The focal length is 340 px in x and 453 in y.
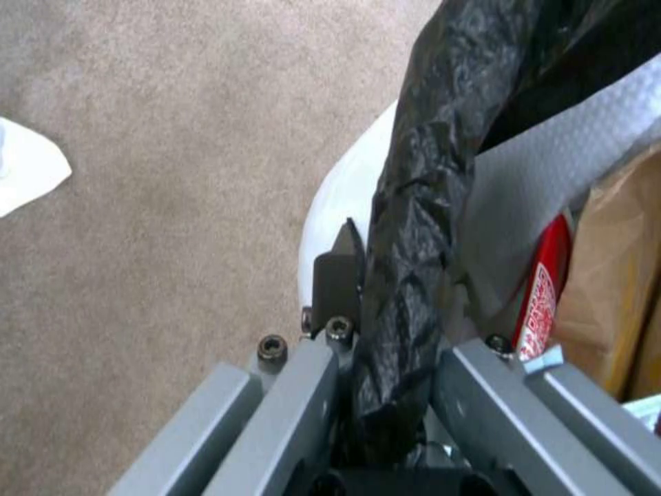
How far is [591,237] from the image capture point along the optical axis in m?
0.136

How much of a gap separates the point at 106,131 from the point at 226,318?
0.803 ft

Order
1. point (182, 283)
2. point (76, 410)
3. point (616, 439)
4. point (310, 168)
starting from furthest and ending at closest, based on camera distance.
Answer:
point (310, 168), point (182, 283), point (76, 410), point (616, 439)

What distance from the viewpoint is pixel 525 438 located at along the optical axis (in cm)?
6.6

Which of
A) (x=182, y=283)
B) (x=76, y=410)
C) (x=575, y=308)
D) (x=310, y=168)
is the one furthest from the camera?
(x=310, y=168)

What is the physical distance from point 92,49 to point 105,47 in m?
0.016

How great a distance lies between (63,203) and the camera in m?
0.396

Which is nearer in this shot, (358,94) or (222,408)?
(222,408)

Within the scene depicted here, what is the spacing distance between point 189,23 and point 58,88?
20.6cm

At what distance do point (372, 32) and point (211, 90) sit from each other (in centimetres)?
38.4

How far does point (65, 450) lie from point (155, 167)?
26.6cm

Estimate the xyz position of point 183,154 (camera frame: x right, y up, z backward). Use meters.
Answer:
(-0.208, 0.100, -0.478)

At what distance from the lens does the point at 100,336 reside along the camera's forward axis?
373 mm

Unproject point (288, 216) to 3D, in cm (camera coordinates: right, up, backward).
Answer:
(-6.3, 3.6, -52.3)

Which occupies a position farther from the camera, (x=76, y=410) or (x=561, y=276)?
(x=76, y=410)

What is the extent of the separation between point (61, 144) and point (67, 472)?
28.7 centimetres

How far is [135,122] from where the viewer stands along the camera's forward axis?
46.1 cm

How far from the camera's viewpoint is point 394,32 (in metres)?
0.764

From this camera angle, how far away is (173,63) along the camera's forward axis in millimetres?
513

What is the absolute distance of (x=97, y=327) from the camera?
0.375 metres

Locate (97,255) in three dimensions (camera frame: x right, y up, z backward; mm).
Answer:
(-275, -7, -395)

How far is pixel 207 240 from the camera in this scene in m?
0.458

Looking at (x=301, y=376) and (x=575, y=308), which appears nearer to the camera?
(x=301, y=376)
